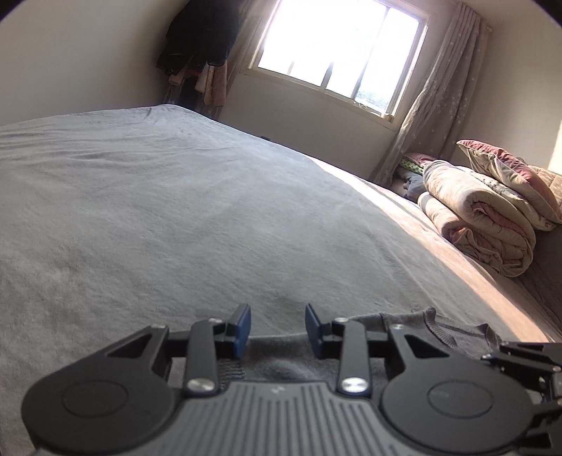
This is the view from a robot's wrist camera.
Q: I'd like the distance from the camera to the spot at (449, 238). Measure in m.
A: About 0.846 m
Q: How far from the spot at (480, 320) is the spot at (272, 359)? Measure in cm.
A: About 43.7 cm
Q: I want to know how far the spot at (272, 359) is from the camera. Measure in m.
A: About 0.184 m
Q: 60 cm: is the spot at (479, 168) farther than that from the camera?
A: Yes
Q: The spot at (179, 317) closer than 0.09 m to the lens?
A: No
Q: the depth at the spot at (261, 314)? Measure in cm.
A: About 22.5 cm
